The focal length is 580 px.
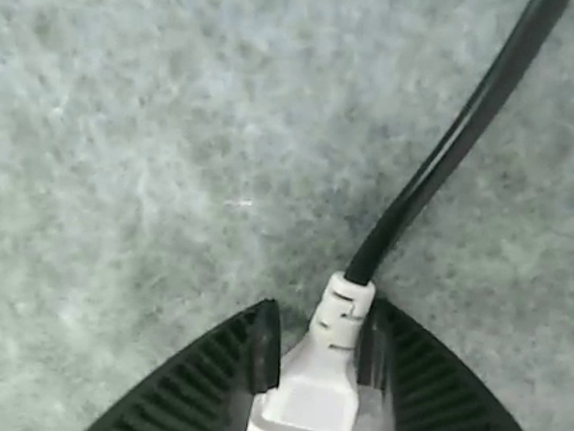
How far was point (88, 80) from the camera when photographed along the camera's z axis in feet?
0.343

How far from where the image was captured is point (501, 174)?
108mm

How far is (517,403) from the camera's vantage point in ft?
0.423

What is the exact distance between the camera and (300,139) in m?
0.107

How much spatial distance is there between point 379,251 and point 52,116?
66 mm

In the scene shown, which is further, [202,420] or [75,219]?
[75,219]

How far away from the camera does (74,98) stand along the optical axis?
10.6 centimetres

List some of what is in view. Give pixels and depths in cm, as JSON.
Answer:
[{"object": "grey carpet", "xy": [74, 114], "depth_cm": 10.7}]

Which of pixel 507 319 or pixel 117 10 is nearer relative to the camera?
pixel 117 10

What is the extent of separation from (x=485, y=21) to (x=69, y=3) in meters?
0.070

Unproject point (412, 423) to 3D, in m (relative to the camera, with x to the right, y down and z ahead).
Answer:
(0.020, 0.033, 0.090)

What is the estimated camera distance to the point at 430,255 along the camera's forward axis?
115mm

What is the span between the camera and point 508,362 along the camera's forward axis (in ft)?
0.409

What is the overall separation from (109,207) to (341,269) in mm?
48

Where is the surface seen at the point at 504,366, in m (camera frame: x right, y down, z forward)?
(0.048, 0.033, 0.125)

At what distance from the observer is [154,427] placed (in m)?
0.090

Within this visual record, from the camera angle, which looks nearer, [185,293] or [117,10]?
[117,10]

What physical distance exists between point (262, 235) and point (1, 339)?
63mm
